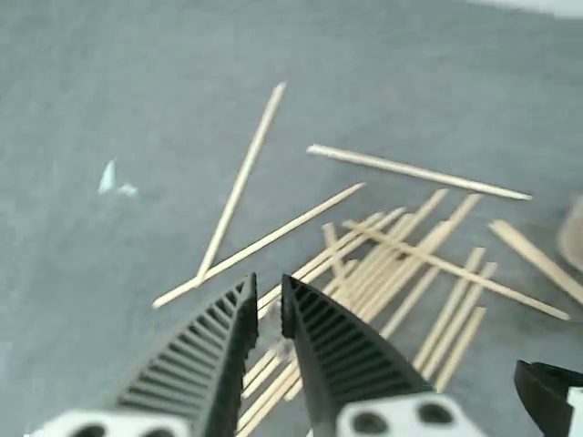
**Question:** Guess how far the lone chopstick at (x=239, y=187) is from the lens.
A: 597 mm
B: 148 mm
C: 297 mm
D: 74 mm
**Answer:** C

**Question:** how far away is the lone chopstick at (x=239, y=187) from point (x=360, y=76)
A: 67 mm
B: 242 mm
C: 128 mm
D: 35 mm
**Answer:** C

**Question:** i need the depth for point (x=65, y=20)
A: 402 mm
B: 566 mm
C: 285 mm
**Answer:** C

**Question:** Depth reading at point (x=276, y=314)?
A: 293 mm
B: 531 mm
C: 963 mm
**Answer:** A

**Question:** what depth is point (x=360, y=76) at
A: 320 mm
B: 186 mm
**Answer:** A

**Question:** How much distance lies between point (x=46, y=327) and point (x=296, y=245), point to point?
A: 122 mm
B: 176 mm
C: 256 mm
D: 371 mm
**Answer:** B

